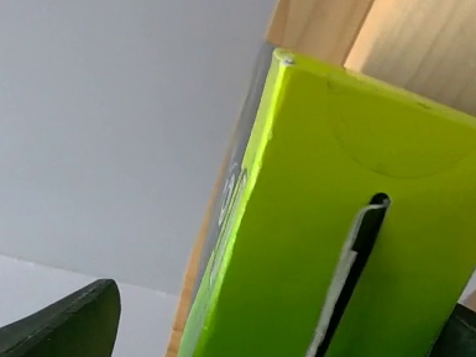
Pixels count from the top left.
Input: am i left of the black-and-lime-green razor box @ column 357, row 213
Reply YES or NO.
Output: YES.
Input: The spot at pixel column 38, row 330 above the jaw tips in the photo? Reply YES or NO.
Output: NO.
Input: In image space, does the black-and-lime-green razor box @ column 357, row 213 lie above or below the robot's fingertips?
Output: Above.
